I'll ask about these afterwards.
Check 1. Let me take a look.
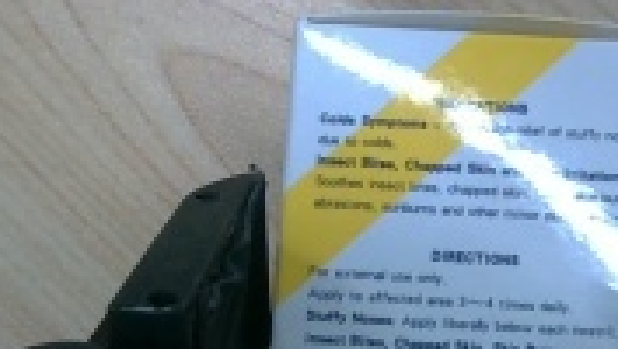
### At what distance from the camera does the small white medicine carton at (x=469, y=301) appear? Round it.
0.08 m

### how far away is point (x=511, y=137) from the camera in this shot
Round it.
0.08 m

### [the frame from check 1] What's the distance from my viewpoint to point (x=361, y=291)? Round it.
0.08 m

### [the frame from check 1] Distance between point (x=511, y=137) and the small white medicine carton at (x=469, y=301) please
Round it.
0.02 m

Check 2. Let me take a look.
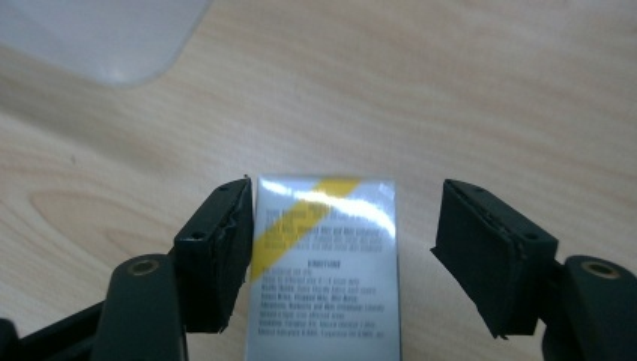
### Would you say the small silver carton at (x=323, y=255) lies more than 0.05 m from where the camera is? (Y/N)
Y

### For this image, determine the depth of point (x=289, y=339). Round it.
0.09 m

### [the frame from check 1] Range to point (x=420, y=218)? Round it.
0.08 m

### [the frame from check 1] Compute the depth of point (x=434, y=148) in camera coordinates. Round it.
0.08 m

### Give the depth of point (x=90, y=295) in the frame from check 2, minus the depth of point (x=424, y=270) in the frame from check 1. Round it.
0.05 m

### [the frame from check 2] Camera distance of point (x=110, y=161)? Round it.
0.15 m

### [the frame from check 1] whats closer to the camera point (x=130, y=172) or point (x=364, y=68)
point (x=364, y=68)

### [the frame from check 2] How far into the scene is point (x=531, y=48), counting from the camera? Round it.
0.18 m

